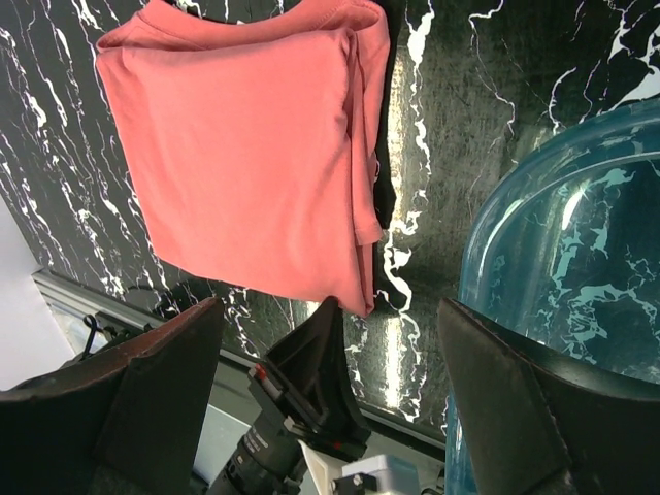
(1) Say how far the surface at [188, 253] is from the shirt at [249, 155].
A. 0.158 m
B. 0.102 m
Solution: A. 0.158 m
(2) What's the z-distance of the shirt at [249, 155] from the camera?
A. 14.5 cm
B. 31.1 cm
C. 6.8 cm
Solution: B. 31.1 cm
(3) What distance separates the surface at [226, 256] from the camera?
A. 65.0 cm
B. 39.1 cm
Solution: B. 39.1 cm
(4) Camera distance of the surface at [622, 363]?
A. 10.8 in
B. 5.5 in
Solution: A. 10.8 in
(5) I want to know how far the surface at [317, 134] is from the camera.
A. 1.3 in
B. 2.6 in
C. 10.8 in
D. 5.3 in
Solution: C. 10.8 in
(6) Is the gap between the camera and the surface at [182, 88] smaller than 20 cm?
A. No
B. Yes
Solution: A. No
